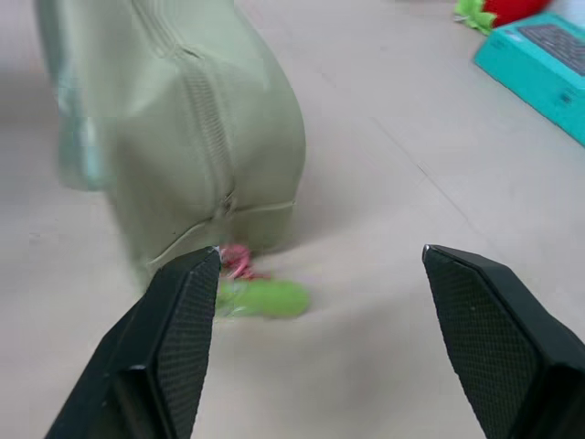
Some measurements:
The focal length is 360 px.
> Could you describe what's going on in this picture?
Two black gripper fingers are open above a pale surface, with a pale green zippered pouch standing to the left. A bright green rounded object and something reddish-pink lie at the foot of the pouch. In the top right corner there is a teal box-like object with a dark panel, next to something red and green.
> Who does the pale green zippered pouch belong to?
The photo doesn't show who owns the pouch, so I can't tell.
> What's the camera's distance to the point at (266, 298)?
21.8 centimeters
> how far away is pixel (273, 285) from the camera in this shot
22.4 centimeters
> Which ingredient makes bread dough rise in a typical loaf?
Yeast
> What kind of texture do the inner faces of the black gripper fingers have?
A fine, ridged or grid-like texture
